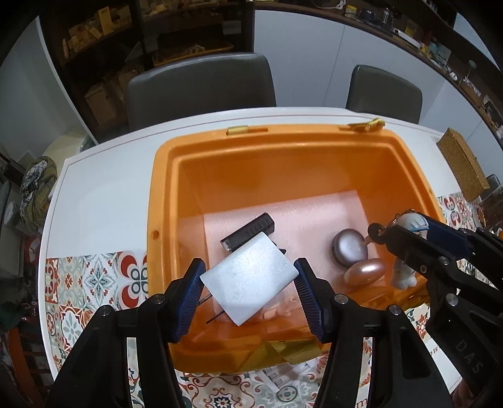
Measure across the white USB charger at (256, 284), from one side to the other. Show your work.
Real size ≈ 3.4 cm
Edges: (231, 253), (270, 301)
Apparent size = √((270 - 231)² + (301 - 253)²) = 62 px
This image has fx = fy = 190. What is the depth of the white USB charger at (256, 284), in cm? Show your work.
Distance from the camera = focal length · real size / apparent size = 190 · 3.4 / 62 = 10.4 cm
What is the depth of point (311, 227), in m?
0.274
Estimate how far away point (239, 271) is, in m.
0.100
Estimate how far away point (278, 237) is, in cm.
26.7
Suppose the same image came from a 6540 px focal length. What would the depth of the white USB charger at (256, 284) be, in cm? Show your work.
Distance from the camera = focal length · real size / apparent size = 6540 · 3.4 / 62 = 358.6 cm
